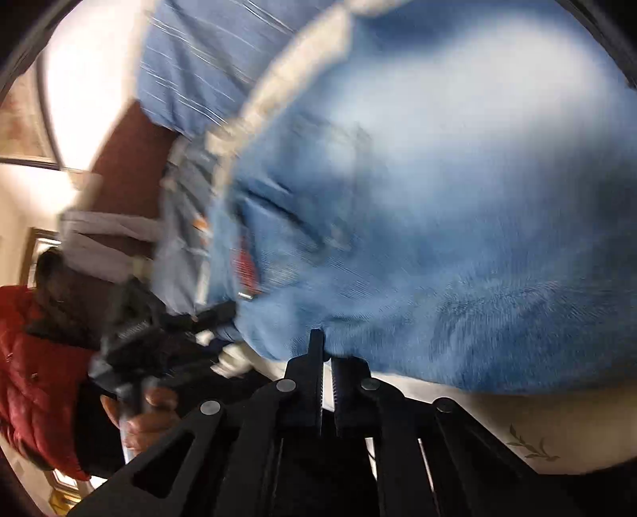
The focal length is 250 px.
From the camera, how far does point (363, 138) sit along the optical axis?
0.384 ft

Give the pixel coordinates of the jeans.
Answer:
[438, 239]

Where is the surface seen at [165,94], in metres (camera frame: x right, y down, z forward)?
(-0.419, -0.473, 0.423)

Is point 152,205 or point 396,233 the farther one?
point 152,205

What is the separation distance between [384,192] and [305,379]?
90 mm

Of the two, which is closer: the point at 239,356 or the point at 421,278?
the point at 421,278

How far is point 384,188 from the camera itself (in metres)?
0.11

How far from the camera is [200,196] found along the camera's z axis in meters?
0.48

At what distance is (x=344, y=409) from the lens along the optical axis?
70 mm

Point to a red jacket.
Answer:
[36,374]

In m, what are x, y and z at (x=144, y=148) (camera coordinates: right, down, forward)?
(-0.554, -0.386, 0.545)

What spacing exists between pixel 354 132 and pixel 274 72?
15.03 inches

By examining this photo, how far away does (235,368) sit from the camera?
31.2 centimetres

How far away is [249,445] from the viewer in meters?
0.05

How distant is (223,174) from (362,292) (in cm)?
45.4

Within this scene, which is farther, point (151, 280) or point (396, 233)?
point (151, 280)

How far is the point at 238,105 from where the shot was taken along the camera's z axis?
441mm

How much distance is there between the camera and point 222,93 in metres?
0.41

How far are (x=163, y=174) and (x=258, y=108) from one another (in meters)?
0.41
